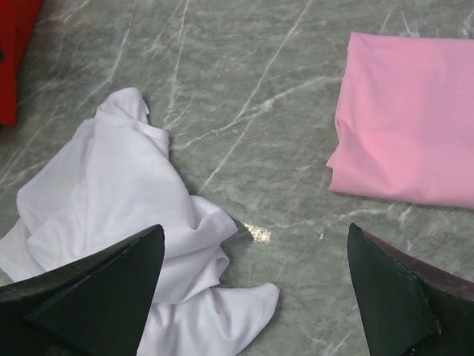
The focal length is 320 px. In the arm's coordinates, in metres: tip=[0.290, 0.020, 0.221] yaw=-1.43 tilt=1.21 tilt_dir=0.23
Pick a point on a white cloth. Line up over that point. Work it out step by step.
White cloth: at (111, 184)
Spot straight below the gripper: (304, 272)
Offset right in the image ~ -0.232 m
Offset up in the image ~ 0.105 m
Image right, in the arm's axes = (cos(yaw), sin(yaw)) = (cos(-1.43), sin(-1.43)) = (0.140, -0.990)
Image up, in the arm's axes = (-sin(yaw), cos(yaw)) = (0.990, 0.140)
Move = offset right * image right + offset up * image up = -0.232 * (0.140, -0.990) + 0.105 * (0.990, 0.140) = (0.071, 0.244) m
Goal = tip + move = (0.290, 0.020) + (0.071, 0.244) = (0.361, 0.264) m
Length of the move = sqrt(0.071**2 + 0.244**2) = 0.254 m
Lined up to begin with (within 0.02 m)? 0.254 >= 0.02, so no
